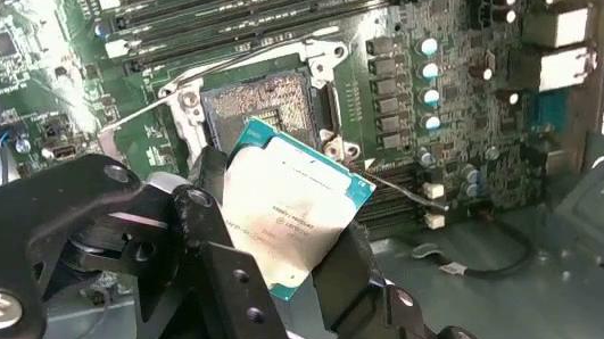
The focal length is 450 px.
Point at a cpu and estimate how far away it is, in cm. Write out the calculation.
Location: (290, 218)
Endpoints: (224, 182), (333, 244)
Size in pixels = √((333 − 224)² + (244 − 182)²) = 125 px
Actual size ≈ 4.2 cm
Depth = focal length × actual size ÷ size in pixels = 450 × 4.2 ÷ 125 = 15.1 cm
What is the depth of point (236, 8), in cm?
22.6
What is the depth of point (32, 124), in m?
0.252
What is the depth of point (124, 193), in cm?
10.3
